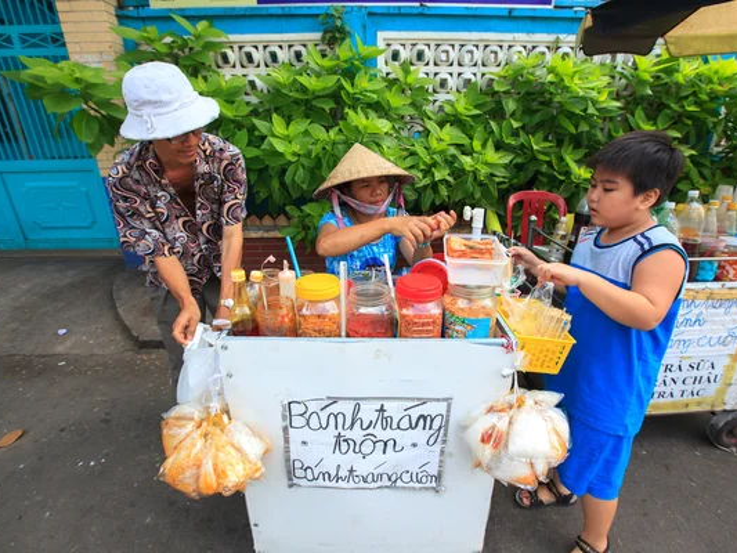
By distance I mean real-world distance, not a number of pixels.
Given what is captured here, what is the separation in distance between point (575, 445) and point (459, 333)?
767 mm

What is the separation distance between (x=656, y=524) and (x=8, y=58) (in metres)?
6.71

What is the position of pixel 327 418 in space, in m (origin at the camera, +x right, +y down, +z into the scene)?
(-0.14, 0.47, 1.33)

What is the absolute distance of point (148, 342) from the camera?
11.0ft

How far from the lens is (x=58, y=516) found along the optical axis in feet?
6.49

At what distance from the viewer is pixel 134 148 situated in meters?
1.77

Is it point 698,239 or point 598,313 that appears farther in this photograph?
point 698,239

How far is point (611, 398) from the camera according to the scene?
1.42m

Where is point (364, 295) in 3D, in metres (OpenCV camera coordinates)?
(-0.01, 0.06, 1.28)

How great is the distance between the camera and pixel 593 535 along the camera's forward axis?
1644 millimetres

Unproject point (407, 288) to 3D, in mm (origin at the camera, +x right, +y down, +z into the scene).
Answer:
(116, 35, 1192)

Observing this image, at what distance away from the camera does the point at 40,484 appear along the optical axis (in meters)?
2.16

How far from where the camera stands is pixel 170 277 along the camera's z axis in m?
1.77

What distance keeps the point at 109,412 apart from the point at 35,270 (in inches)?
122

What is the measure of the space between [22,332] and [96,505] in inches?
93.3

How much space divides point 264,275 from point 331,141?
1962mm

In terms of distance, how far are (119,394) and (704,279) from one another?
3.61 m

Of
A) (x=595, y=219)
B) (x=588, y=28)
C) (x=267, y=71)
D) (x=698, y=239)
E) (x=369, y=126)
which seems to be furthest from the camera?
(x=267, y=71)

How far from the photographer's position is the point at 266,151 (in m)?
3.20

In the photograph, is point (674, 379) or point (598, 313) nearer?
point (598, 313)

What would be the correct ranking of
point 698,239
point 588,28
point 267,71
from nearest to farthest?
point 698,239, point 588,28, point 267,71

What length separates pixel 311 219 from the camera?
3389 millimetres

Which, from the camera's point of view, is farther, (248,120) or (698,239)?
(248,120)
